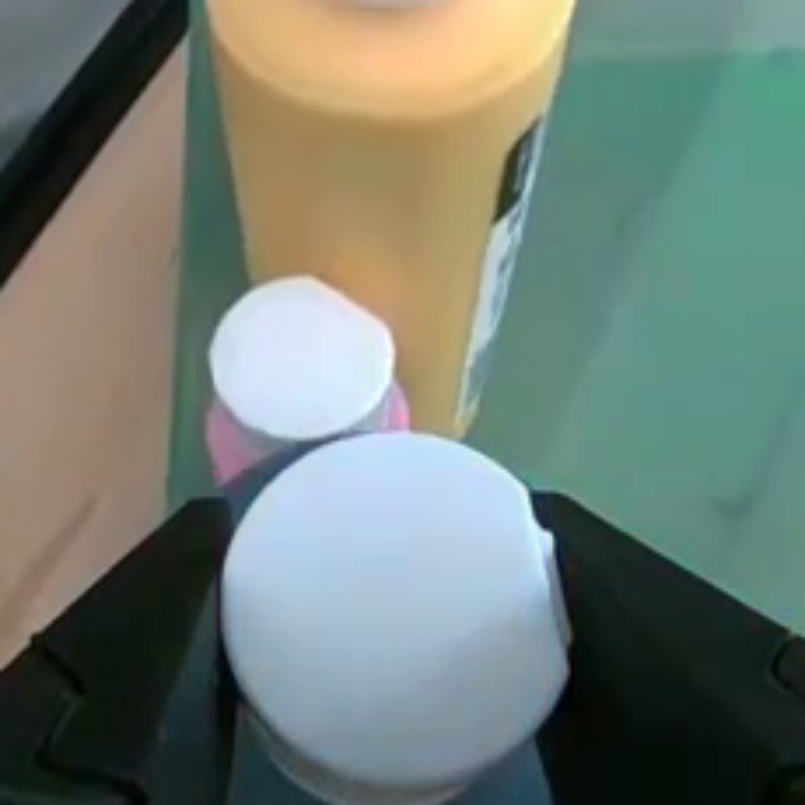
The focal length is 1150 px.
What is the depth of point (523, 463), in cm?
26.2
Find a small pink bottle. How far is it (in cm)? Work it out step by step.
Location: (306, 372)
Edge pixels: (215, 395), (391, 337)
Size in the image = √((391 − 215)² + (395 − 337)²) = 185 px
Actual size ≈ 2.7 cm
Depth = focal length × actual size ÷ size in the image = 1150 × 2.7 ÷ 185 = 16.8 cm
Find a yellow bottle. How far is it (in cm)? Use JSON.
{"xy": [383, 92], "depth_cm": 14.1}
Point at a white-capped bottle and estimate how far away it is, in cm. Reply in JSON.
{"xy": [397, 614], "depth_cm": 8.5}
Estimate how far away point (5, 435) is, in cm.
27.3
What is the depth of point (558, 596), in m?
0.089
